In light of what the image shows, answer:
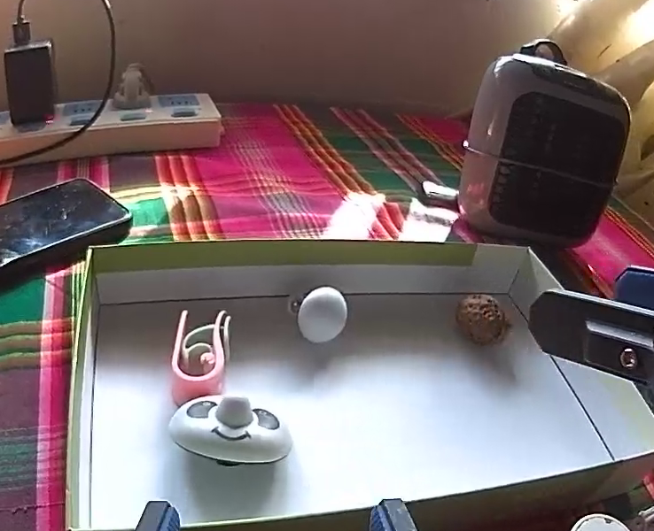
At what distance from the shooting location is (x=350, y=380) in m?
0.24

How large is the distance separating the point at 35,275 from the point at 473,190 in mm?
284

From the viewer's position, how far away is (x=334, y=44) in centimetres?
56.6

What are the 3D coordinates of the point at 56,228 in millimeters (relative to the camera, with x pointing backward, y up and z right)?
(-288, 26, -154)

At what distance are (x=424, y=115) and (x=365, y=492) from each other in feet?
1.67

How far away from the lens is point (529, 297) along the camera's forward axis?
0.996 ft

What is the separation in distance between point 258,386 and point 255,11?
440mm

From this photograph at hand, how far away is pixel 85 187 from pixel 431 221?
0.24 m

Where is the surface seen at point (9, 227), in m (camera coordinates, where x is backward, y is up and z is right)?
(-0.284, 0.030, -0.185)

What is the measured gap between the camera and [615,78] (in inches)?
21.55

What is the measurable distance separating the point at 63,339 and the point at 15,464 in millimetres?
72

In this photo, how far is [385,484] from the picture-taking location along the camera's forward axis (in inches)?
7.84

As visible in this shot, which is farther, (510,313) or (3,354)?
(510,313)

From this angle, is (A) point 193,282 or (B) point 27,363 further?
(A) point 193,282

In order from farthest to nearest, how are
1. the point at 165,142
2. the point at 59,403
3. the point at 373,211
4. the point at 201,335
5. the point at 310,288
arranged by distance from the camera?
1. the point at 165,142
2. the point at 373,211
3. the point at 310,288
4. the point at 201,335
5. the point at 59,403

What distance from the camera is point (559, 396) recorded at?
259mm

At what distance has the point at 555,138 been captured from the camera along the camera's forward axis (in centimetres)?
34.2

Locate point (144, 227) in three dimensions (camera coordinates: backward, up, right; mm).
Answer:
(-319, 25, -109)

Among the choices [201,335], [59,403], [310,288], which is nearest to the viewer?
[59,403]

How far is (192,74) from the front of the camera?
1.788ft

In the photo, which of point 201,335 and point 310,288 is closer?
point 201,335

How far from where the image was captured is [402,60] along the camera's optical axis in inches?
23.36

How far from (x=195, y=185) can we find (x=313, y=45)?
0.893 feet
